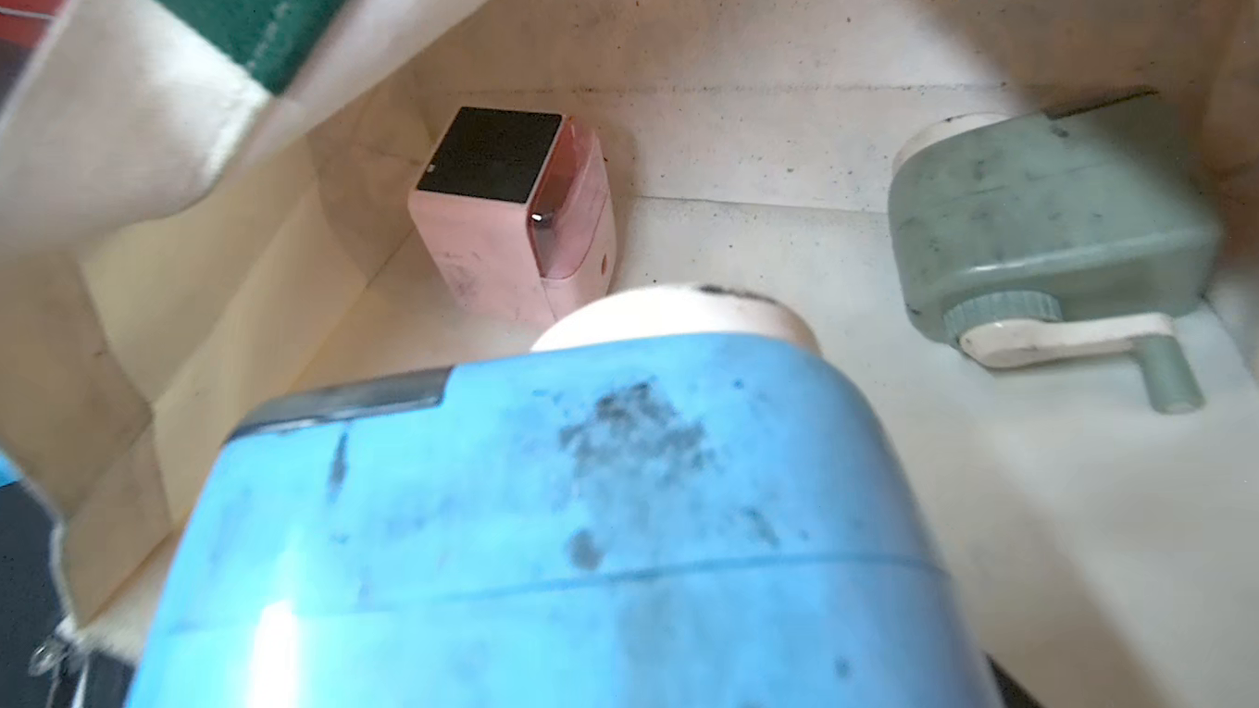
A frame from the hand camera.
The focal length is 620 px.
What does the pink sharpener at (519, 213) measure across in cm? around 7.9 cm
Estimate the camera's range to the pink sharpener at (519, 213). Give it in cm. around 22.0 cm
